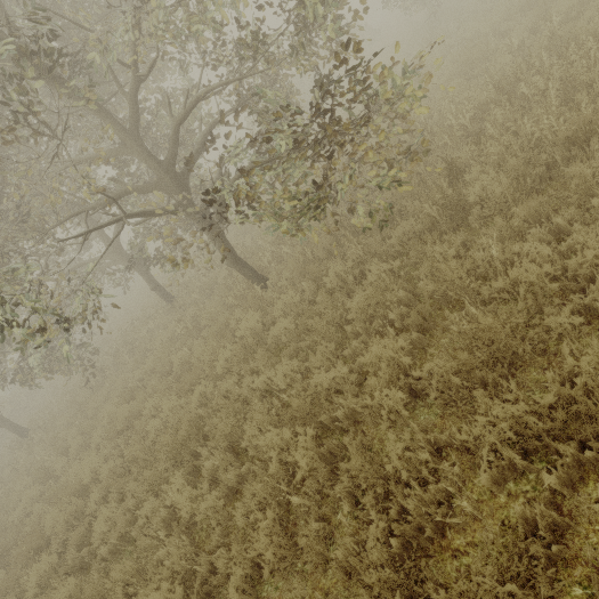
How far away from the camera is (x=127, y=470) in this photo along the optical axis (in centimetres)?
786

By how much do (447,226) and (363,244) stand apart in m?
1.43

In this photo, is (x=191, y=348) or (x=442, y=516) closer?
(x=442, y=516)

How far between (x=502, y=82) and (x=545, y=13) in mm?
3412

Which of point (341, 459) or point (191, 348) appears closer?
point (341, 459)

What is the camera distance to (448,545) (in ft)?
10.4

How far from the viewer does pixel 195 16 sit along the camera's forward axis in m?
5.19

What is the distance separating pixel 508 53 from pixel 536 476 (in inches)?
364

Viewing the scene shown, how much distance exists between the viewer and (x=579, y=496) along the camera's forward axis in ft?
8.74

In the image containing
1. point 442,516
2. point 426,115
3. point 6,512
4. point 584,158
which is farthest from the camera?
point 6,512

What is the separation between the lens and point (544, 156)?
4.90 m

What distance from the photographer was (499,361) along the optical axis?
12.1ft

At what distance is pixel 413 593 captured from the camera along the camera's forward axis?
9.65 feet

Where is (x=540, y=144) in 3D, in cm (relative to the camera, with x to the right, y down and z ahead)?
(336, -218, 523)

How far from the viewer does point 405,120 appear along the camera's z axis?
5.68 meters

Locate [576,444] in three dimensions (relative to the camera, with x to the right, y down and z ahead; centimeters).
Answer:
(210, 110, 290)

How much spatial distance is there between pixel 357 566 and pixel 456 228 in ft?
15.8

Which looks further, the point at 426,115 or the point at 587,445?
the point at 426,115

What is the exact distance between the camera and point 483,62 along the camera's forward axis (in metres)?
9.42

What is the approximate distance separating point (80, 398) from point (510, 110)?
50.5 feet

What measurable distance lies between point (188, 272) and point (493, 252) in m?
13.4

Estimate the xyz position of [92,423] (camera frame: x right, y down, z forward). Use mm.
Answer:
(-6091, 3646, 10551)

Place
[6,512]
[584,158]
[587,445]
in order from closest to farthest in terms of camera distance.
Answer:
1. [587,445]
2. [584,158]
3. [6,512]
